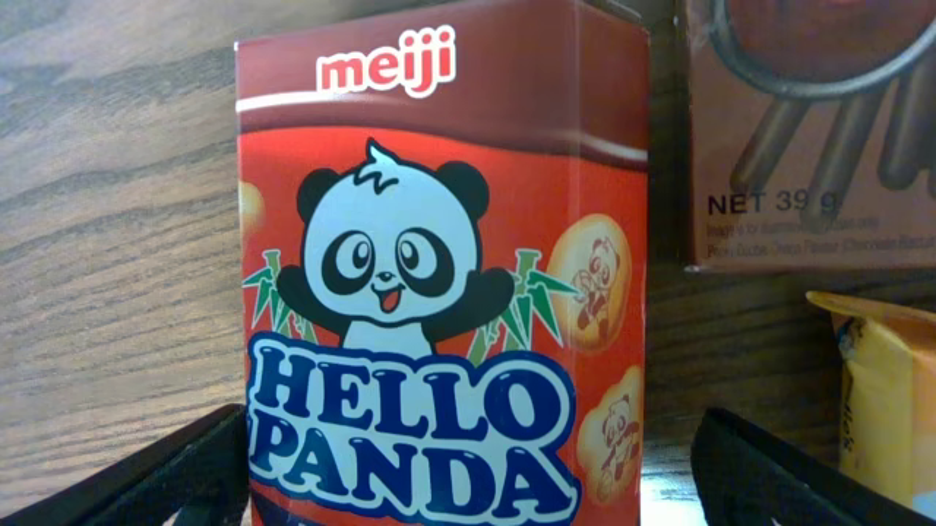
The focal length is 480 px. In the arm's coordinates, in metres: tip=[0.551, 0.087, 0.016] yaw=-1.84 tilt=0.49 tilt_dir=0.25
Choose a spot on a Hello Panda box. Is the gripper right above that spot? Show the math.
Hello Panda box: at (443, 139)
Spot straight below the gripper: (466, 430)
Offset right in the picture ≈ 0.002 m
Offset up in the picture ≈ 0.053 m
Picture right, in the arm's axes = (cos(yaw), sin(yaw)) = (cos(-1.84), sin(-1.84)) = (-0.266, -0.964)
Picture up, in the arm's axes = (-sin(yaw), cos(yaw)) = (0.964, -0.266)
Move = offset right × picture right + offset up × picture up = 0.002 × (-0.266, -0.964) + 0.053 × (0.964, -0.266) = (0.051, -0.016) m
Goal = tip + move = (0.551, 0.087) + (0.051, -0.016) = (0.602, 0.071) m
Length of the move = √(0.051² + (-0.016)²) = 0.053 m
Lined up (within 0.02 m)? 0.053 ≥ 0.02, so no
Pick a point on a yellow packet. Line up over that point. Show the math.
Yellow packet: at (885, 333)
Spot straight below the gripper: (466, 430)
Offset right in the picture ≈ 0.071 m
Offset up in the picture ≈ 0.023 m
Picture right, in the arm's axes = (cos(yaw), sin(yaw)) = (cos(-1.84), sin(-1.84)) = (-0.266, -0.964)
Picture up, in the arm's axes = (-sin(yaw), cos(yaw)) = (0.964, -0.266)
Move = offset right × picture right + offset up × picture up = 0.071 × (-0.266, -0.964) + 0.023 × (0.964, -0.266) = (0.003, -0.075) m
Goal = tip + move = (0.551, 0.087) + (0.003, -0.075) = (0.554, 0.012) m
Length of the move = √(0.003² + (-0.075)²) = 0.075 m
Lined up before the move (within 0.02 m)? 0.075 ≥ 0.02, so no
